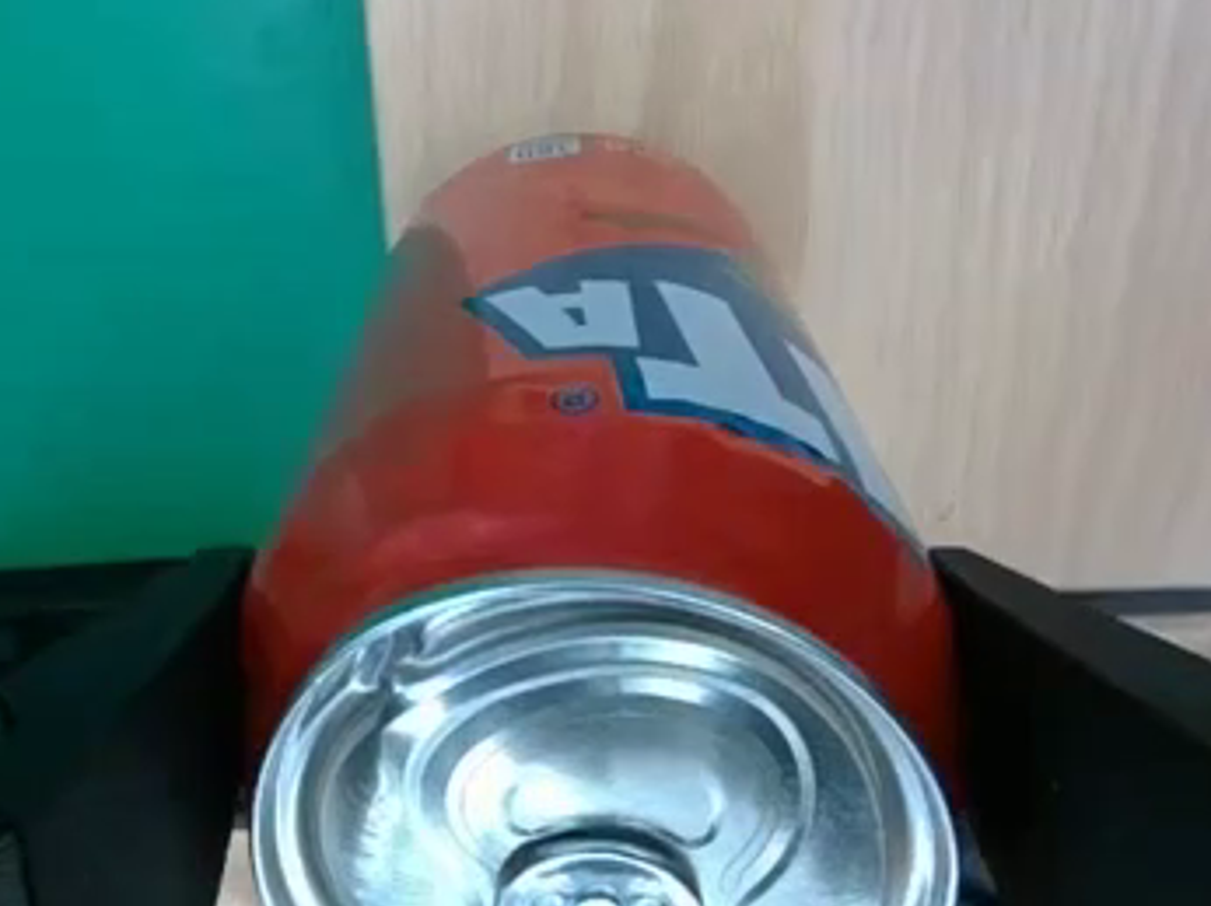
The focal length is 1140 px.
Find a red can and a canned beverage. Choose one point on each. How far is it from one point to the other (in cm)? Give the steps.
Red can: pixel (589, 418), depth ~ 8.7 cm
Canned beverage: pixel (596, 603), depth ~ 7.7 cm
Offset in the image plane ~ 1.2 cm
Depth offset = 8.7 - 7.7 = 1.0 cm
Total distance = sqrt(offset in the image plane**2 + depth offset**2) = sqrt(1.2**2 + 1.0**2) = 1.6 cm
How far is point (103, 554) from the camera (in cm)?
25.7
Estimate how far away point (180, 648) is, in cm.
8.3
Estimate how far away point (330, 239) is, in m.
0.226
